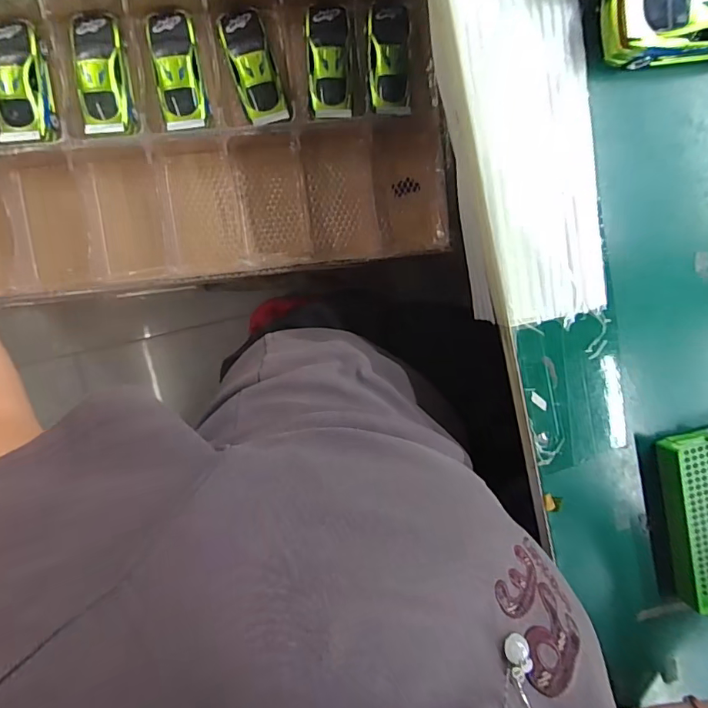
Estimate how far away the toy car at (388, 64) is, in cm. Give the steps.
Edges: (388, 3), (388, 113)
Real size ≈ 12.3 cm
Apparent size = 113 - 3 = 110 px
Focal length ≈ 470 px
Distance = focal length * real size / apparent size = 470 * 12.3 / 110 = 52.6 cm
